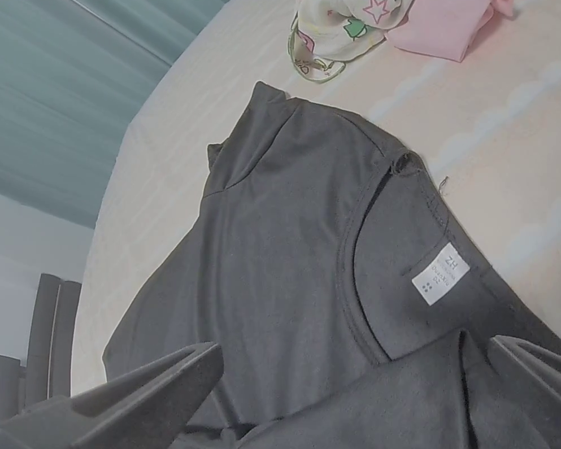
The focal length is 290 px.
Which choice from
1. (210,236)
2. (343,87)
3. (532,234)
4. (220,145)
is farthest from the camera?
(220,145)

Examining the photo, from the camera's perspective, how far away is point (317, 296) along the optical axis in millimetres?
204

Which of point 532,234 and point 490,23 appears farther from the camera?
point 490,23

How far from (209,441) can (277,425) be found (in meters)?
0.09

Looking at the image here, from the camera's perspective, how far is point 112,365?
0.46 metres

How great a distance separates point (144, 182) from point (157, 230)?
0.768 feet

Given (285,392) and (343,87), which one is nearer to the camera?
(285,392)

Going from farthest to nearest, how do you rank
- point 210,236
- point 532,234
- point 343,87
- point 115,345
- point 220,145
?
point 115,345, point 220,145, point 210,236, point 343,87, point 532,234

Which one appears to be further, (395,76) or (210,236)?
(210,236)

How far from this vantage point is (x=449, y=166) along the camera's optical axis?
16.3cm

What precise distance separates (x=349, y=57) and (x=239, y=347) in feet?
0.96

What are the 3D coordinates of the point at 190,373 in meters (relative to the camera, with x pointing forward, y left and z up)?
(0.081, 0.027, -0.043)

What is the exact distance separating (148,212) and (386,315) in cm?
51.7

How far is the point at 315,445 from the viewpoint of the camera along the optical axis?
163 millimetres

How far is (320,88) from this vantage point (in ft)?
0.95

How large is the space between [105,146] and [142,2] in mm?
964

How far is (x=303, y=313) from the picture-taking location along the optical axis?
0.21 metres

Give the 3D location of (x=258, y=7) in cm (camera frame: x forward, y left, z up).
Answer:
(61.1, 7.7, 52.1)

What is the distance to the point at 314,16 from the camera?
231 millimetres

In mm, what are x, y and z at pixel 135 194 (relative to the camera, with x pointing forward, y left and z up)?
(705, 360, 69)

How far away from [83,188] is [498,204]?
2.54 m

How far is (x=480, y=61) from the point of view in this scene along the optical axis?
16.2 cm

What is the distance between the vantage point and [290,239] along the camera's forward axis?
243 mm
